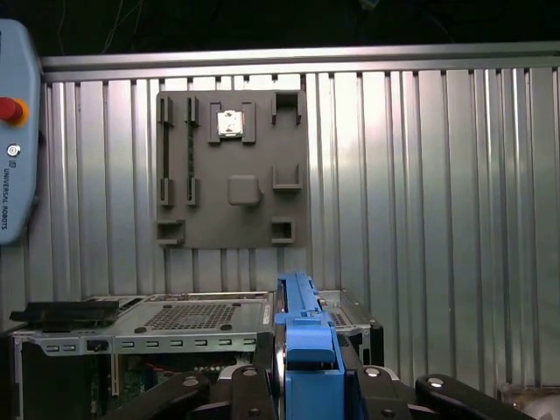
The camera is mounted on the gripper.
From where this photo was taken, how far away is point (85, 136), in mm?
About 485mm
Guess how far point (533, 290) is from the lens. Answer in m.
About 0.487m
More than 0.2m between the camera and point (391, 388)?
Nope
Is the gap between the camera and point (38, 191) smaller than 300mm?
Nope
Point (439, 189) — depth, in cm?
About 48.7cm
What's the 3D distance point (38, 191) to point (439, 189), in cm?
About 56.8cm
